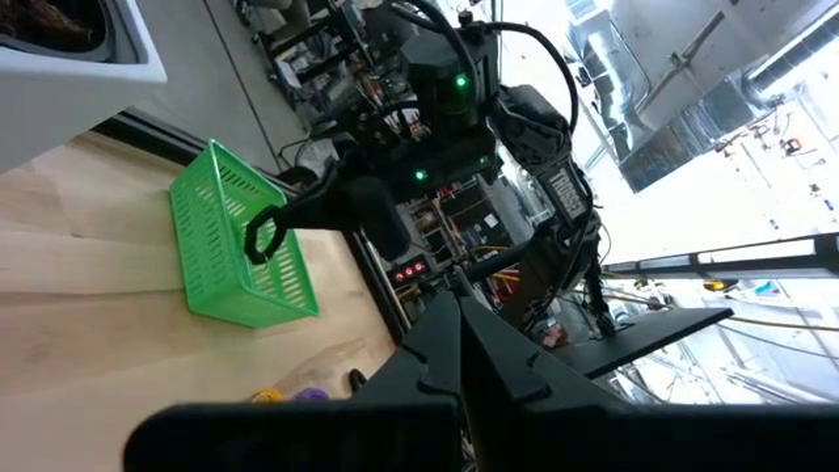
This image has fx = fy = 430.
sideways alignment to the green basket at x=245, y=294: Left by 14.5 centimetres
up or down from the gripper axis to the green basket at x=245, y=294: Down
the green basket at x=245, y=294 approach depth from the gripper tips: 19.0 centimetres
